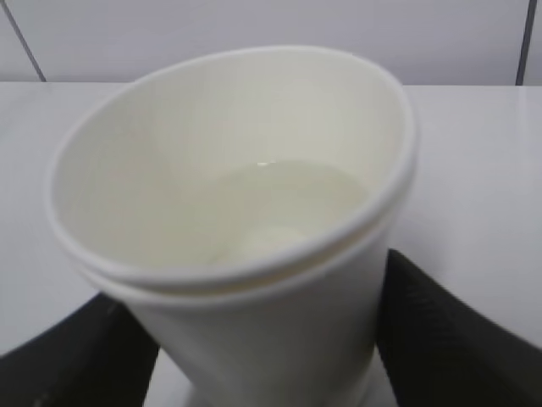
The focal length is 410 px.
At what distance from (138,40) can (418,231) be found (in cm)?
27.7

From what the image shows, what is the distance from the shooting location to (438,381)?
8.4cm

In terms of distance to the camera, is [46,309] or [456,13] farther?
[456,13]

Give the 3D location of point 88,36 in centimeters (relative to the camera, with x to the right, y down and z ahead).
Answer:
(-15.7, -12.9, 35.7)

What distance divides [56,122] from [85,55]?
0.084 metres

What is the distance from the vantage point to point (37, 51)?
392 mm

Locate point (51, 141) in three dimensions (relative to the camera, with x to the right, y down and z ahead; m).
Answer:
(-0.159, -0.034, 0.301)

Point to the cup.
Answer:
(233, 204)

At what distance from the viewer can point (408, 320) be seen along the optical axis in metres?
0.096

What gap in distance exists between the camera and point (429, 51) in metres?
0.261

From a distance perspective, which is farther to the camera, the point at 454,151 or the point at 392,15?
the point at 392,15

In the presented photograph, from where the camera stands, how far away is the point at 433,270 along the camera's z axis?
6.09 inches

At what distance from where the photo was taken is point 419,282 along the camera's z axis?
94 mm

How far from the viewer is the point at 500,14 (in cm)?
23.3

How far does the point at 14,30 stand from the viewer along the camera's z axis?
0.385 meters

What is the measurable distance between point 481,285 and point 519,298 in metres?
0.012

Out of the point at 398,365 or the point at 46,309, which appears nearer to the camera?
the point at 398,365

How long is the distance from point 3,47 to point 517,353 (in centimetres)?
48.1
